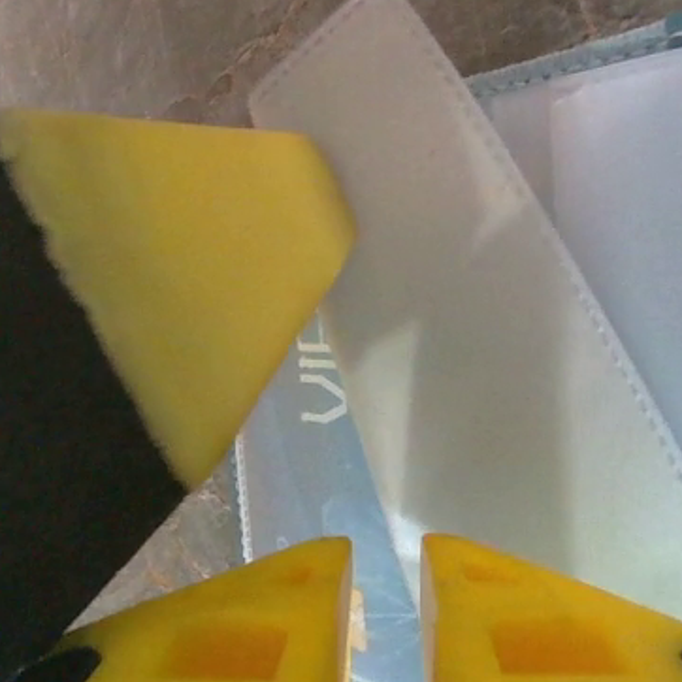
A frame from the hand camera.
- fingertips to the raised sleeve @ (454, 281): 0.039m.
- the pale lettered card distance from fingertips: 0.042m.
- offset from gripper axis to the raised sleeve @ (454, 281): 0.009m right, 0.029m up.
